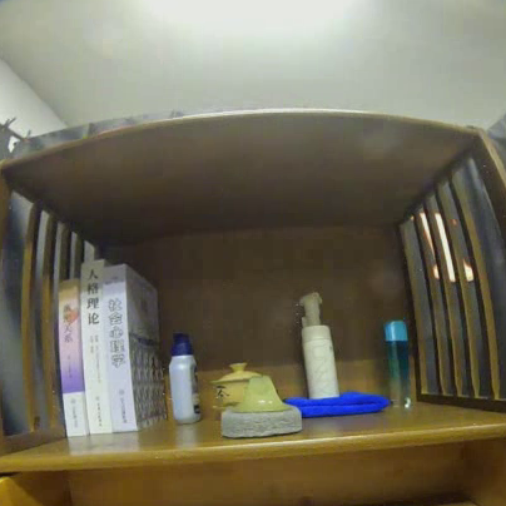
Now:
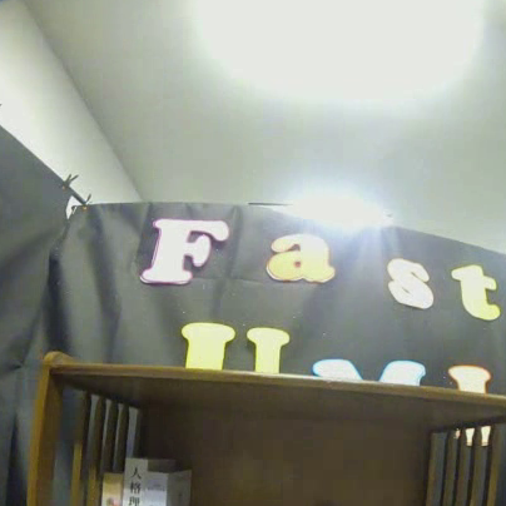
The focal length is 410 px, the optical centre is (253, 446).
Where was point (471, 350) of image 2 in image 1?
hidden
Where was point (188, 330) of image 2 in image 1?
hidden
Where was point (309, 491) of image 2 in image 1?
[284, 296]
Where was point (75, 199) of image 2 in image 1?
[16, 137]
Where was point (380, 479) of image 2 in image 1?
[356, 274]
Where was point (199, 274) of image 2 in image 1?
hidden
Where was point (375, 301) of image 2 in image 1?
hidden
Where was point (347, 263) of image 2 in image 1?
hidden
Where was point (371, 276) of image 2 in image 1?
hidden
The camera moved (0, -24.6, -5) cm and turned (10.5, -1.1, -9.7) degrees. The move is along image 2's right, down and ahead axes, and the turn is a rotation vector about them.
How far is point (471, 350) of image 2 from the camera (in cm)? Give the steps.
Match in image 1: hidden, so can't triangulate
Depth ≈ 133.3 cm
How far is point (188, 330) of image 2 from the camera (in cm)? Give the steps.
Match in image 1: hidden, so can't triangulate
Depth ≈ 130.9 cm
